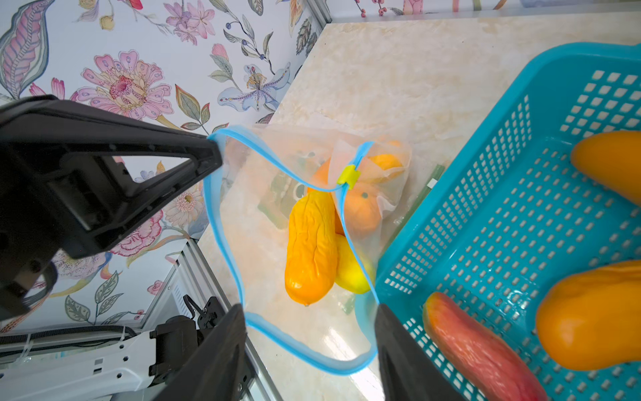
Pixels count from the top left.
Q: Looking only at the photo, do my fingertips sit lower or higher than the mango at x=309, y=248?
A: lower
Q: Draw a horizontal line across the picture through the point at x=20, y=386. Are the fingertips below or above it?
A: above
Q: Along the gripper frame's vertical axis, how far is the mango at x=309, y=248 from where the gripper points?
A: 2.5 inches down
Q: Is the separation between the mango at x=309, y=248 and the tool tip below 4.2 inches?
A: no
